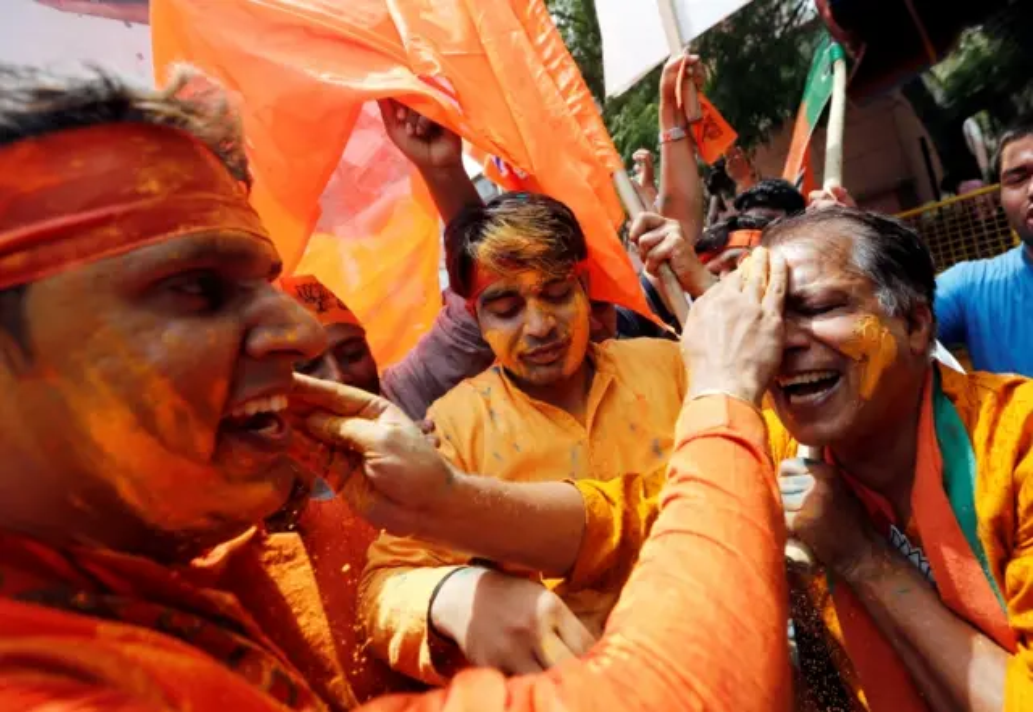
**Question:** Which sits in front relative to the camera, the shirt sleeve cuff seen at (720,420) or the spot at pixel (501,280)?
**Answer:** Checking the shirt sleeve cuff seen at (720,420) against the spot at pixel (501,280), the one with less depth is the shirt sleeve cuff seen at (720,420).

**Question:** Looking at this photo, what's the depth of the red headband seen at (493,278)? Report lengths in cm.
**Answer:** In camera coordinates, the red headband seen at (493,278) has a depth of 167.1 cm.

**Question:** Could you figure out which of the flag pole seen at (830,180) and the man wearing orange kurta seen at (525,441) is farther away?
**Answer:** Comparing the flag pole seen at (830,180) with the man wearing orange kurta seen at (525,441), the object at greater depth is the flag pole.

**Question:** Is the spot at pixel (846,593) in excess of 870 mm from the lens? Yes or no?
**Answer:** yes

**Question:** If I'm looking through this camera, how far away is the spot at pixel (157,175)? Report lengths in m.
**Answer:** The z-distance from the camera to the spot at pixel (157,175) is 1.030 m.

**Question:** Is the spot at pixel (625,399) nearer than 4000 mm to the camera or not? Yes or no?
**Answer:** yes

